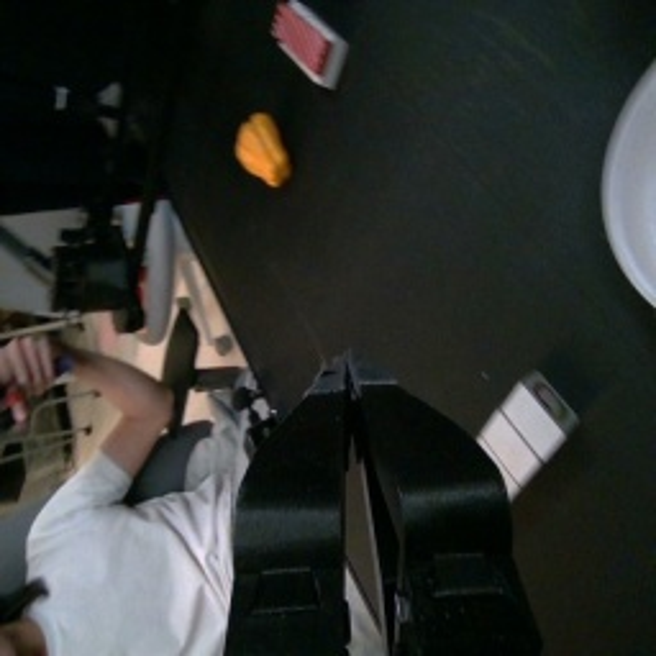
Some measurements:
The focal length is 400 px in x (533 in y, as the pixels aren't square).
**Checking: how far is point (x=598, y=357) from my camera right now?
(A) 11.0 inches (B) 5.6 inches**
(A) 11.0 inches

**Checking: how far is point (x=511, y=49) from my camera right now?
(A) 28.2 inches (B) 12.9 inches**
(B) 12.9 inches

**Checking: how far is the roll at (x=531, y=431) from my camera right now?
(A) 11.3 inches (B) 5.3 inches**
(A) 11.3 inches

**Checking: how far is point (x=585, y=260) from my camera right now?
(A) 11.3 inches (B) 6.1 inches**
(A) 11.3 inches

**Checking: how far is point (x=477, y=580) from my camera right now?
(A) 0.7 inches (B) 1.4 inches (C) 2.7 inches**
(C) 2.7 inches

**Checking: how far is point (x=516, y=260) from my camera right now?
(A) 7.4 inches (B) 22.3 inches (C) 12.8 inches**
(C) 12.8 inches

